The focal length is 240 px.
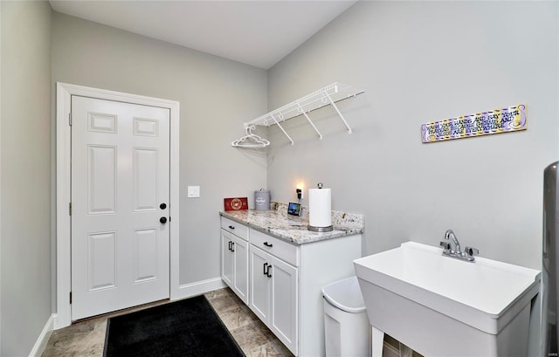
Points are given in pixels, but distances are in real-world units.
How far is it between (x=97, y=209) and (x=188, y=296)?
1.26m

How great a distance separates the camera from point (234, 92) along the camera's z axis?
2943 mm

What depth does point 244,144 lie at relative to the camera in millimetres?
2998

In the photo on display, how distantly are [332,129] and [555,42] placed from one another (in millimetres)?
1345

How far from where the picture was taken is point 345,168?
6.72 feet

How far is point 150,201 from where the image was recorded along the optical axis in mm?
2469

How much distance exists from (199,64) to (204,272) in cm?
236

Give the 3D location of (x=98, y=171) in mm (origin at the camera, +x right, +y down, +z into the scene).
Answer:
(-1677, -65, 2240)

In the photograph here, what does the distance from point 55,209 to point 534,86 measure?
3.30m

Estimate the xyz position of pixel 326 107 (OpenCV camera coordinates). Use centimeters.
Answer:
(43, -65, 222)

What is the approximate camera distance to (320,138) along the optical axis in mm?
2297

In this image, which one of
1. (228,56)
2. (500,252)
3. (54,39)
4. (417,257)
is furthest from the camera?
(228,56)

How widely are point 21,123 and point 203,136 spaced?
1.45 metres

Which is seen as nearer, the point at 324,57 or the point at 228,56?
the point at 324,57

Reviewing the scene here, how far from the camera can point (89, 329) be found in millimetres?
2070

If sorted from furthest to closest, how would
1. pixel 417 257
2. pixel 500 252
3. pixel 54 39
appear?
pixel 54 39
pixel 417 257
pixel 500 252

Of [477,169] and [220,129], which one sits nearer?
[477,169]

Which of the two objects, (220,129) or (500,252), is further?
(220,129)

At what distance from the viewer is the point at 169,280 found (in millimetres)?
2547

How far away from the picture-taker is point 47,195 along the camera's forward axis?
6.51 ft

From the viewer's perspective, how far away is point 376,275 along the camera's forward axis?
3.79ft

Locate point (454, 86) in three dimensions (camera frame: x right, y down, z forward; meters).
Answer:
(0.99, -0.52, 1.37)

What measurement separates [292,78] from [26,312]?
2906 millimetres
